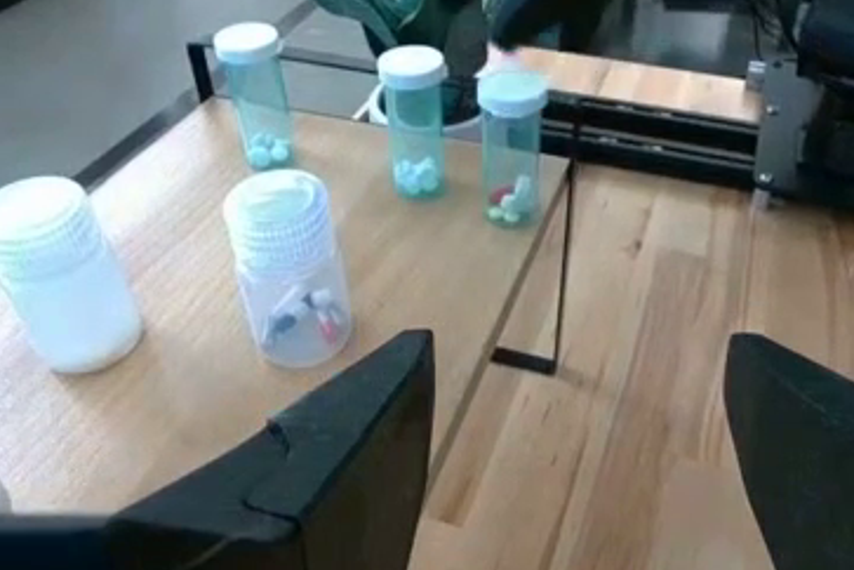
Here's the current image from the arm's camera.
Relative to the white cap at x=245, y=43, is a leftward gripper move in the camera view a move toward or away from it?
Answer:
toward
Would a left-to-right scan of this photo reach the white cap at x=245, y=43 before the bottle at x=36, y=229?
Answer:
no
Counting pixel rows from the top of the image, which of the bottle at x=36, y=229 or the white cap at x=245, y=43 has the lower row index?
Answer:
the white cap
